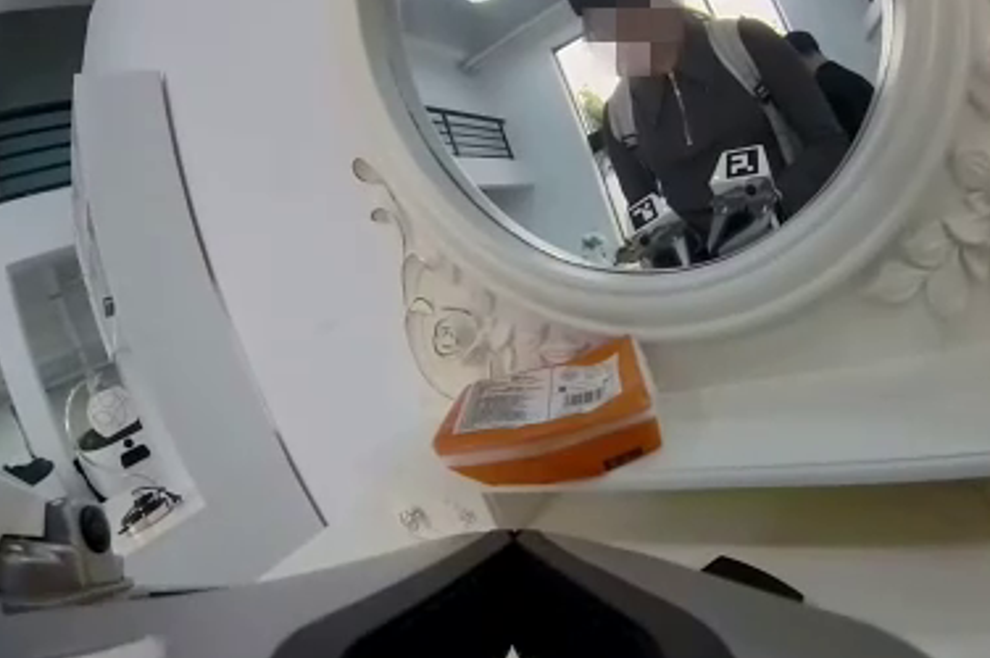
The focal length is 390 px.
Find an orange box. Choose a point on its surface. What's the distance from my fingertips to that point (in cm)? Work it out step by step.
Where the fingertips would meet: at (498, 534), depth ≈ 10.7 cm
Orange box: at (580, 419), depth ≈ 24.4 cm
Ahead = object depth - fingertip depth = 24.4 - 10.7 = 13.7 cm
Right of the fingertips ≈ 4.3 cm
Down from the fingertips ≈ -0.8 cm
Straight-line distance = √(ahead² + right² + down²) = √(13.7² + 4.3² + (-0.8)²) = 14.4 cm
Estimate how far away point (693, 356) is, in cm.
30.5
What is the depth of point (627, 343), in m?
0.294
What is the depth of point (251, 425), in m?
0.893
